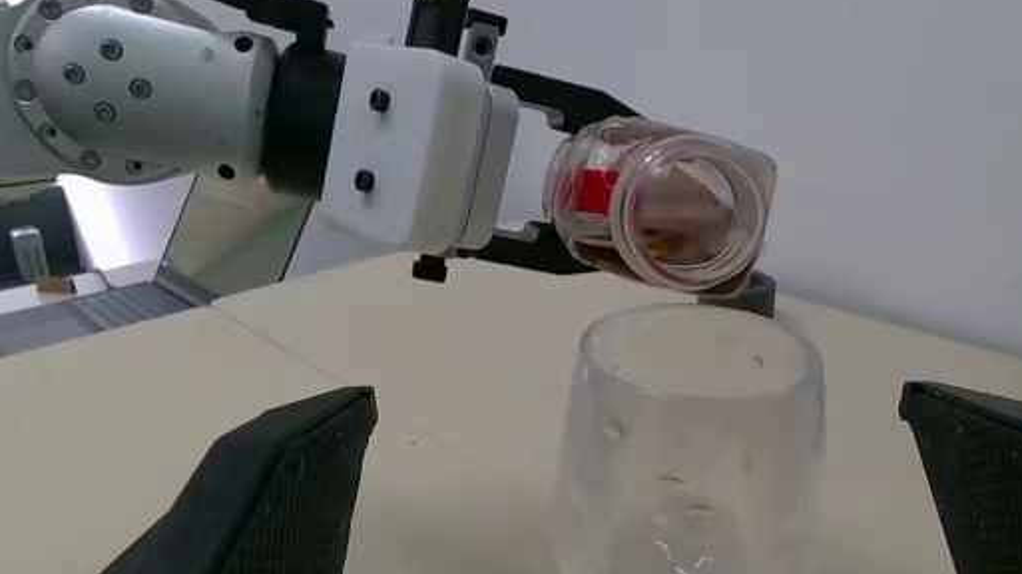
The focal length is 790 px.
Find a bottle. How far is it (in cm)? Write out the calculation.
Location: (662, 206)
Endpoints: (635, 280), (676, 127)
Apparent size = √((676 - 635)² + (280 - 127)²) = 158 px
Actual size ≈ 4.2 cm
Depth = focal length · actual size / apparent size = 790 · 4.2 / 158 = 21.0 cm
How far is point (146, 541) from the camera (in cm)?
6.6
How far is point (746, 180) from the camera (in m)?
0.206
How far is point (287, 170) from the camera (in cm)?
23.4
